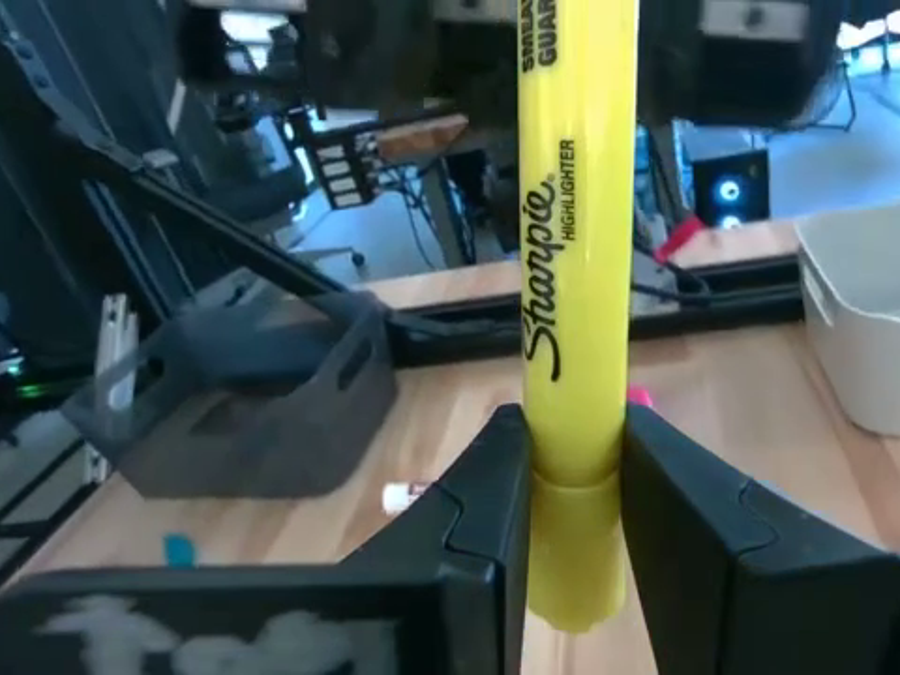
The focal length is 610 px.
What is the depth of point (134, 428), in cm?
45.1
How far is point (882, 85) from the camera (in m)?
3.649
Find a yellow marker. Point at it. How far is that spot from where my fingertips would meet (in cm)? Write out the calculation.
Where the fingertips would meet: pixel (583, 436), depth ≈ 10.9 cm
Yellow marker: pixel (576, 55), depth ≈ 7.8 cm
Ahead = object depth - fingertip depth = 7.8 - 10.9 = -3.1 cm
Right of the fingertips ≈ -0.4 cm
Down from the fingertips ≈ -5.4 cm
Straight-line distance = sqrt(ahead^2 + right^2 + down^2) = sqrt((-3.1)^2 + (-0.4)^2 + (-5.4)^2) = 6.2 cm
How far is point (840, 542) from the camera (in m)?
0.062
